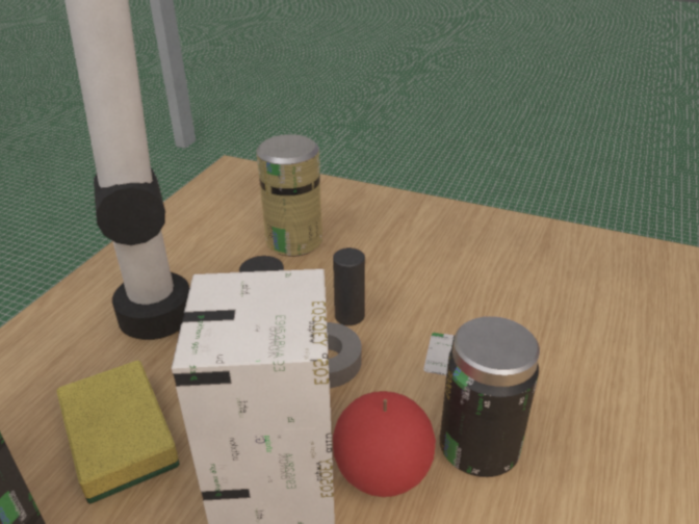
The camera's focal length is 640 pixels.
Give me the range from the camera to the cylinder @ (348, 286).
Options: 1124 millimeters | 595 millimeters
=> 595 millimeters
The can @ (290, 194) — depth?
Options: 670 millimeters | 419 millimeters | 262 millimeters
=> 670 millimeters
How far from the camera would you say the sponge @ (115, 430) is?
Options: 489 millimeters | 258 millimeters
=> 489 millimeters
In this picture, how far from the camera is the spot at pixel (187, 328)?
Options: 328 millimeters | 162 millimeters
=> 328 millimeters
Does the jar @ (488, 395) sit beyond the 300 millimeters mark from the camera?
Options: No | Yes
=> Yes
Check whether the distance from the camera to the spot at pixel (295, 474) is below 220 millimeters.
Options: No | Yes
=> No
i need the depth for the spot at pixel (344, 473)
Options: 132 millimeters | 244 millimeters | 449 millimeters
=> 449 millimeters
